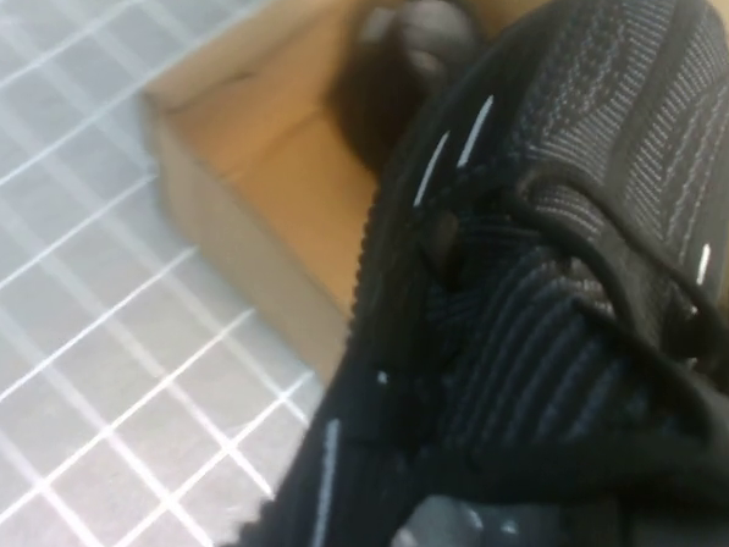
Pixel (x=75, y=424) nearer to the lens than pixel (x=219, y=26)? True or false? Answer: true
Measure the straight-line distance from pixel (x=340, y=71) to pixel (x=99, y=59). (Unit: centimetres) Tell me briefly. Answer: They're about 14.6 cm apart.
Looking at this photo, what's the depth of pixel (x=340, y=71)? (Unit: centimetres) Tell me briefly. Answer: 42.8 cm from the camera.
Estimate how far pixel (x=75, y=424) lies from pixel (x=172, y=51) in the physical scene. (Unit: centimetres) Tell me briefly. Answer: About 23.1 cm.
